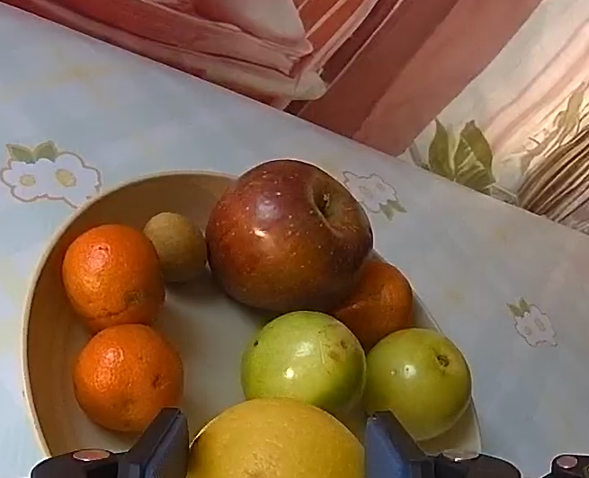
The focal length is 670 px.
Q: Distance of pixel (209, 10) from camera < 100cm? Format: JSON
A: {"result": true}
Q: Please tell me the depth of pixel (84, 467) as seen from the camera. Answer in cm. Format: JSON
A: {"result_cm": 9.8}
Q: How far would I have to move to get from pixel (516, 64) to pixel (544, 336) in a straight line? Answer in cm. Format: JSON
A: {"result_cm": 25.5}
Q: Is distance camera to pixel (112, 391) smaller than 10cm? Format: JSON
A: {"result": false}
Q: Give me the direct distance from pixel (155, 473) to pixel (112, 391). Answer in cm. Format: JSON
A: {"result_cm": 9.3}
Q: Pixel (155, 473) is how far from the camera? Answer in cm. Format: JSON
A: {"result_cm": 10.9}
Q: Let me know the depth of pixel (117, 261). Answer in cm. Format: JSON
A: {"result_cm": 21.6}
Q: Which is more close to camera, pixel (516, 64) or pixel (544, 336)? Format: JSON
A: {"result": "pixel (544, 336)"}
